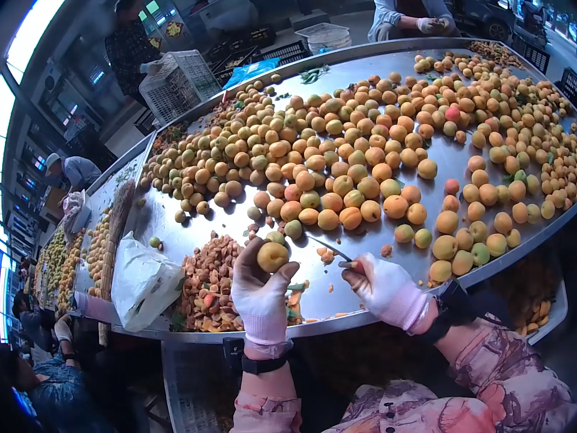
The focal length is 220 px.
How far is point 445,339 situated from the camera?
0.701ft

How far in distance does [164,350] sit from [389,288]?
0.811 meters

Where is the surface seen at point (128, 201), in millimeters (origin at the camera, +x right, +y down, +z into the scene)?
(-675, -58, 757)

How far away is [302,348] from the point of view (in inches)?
18.89

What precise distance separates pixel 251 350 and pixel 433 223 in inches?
17.76

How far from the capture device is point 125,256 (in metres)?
0.504

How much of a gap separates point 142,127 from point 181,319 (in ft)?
9.208

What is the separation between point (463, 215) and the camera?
1.311 ft

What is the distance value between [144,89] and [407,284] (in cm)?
161.1

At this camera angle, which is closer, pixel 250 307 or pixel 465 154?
pixel 250 307

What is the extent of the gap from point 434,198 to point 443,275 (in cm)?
19.9

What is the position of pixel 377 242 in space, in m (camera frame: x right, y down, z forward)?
(0.201, 0.060, 0.473)

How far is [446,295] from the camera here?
0.219 metres

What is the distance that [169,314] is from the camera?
0.541m

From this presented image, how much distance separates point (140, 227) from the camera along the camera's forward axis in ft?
2.546

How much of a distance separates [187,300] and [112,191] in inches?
46.56

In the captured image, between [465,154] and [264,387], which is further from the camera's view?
[465,154]

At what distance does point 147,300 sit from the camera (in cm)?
47.7

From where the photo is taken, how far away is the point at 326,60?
0.886 meters

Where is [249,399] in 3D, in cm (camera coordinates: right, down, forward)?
(-6.3, 27.2, 24.4)
